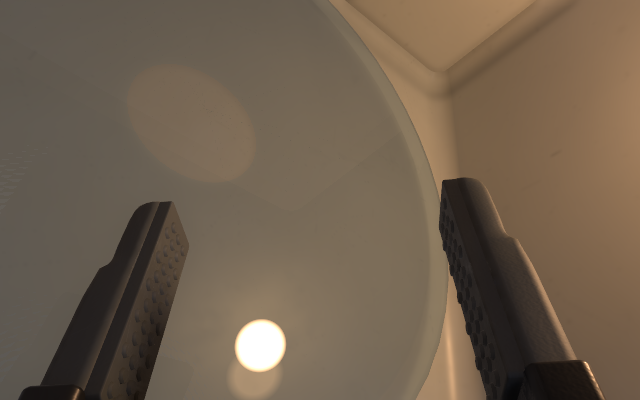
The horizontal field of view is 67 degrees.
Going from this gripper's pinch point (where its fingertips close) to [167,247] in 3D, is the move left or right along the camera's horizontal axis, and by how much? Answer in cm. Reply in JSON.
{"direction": "left", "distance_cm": 3.4}

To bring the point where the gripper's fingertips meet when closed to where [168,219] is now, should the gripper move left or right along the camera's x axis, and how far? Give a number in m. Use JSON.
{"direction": "left", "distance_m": 0.035}

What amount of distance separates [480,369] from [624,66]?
22.6cm

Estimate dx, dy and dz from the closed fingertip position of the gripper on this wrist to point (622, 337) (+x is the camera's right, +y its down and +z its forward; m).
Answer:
(0.124, 0.051, 0.064)

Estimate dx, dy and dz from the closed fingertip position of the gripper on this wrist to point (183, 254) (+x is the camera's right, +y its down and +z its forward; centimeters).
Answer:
(-3.3, 1.1, 0.0)

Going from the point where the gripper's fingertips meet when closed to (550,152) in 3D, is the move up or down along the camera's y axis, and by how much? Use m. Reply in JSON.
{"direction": "up", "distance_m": 0.030}

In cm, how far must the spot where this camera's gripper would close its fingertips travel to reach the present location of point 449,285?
16.8

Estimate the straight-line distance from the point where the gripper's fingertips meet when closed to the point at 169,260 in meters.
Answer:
0.037

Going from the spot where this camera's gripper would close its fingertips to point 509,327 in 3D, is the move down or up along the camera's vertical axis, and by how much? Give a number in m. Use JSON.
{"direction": "down", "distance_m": 0.019}

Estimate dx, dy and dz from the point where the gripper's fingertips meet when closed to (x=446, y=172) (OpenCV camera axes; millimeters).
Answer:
(87, -22, 195)

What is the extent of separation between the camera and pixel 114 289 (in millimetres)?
103

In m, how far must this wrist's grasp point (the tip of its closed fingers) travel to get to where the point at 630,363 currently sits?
0.148

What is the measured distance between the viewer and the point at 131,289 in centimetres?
10.3

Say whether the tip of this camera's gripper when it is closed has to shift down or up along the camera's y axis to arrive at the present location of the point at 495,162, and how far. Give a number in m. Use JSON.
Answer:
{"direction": "up", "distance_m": 0.027}

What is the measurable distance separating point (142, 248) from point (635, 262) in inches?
7.72

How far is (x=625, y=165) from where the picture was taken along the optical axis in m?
0.227

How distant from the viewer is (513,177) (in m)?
0.280

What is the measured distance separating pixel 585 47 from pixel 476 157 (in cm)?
8.6

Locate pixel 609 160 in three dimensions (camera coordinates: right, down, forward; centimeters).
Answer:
(14.0, -1.9, 23.5)

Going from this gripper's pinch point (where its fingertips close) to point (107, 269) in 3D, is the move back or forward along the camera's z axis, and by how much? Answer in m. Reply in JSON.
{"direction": "back", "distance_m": 0.022}
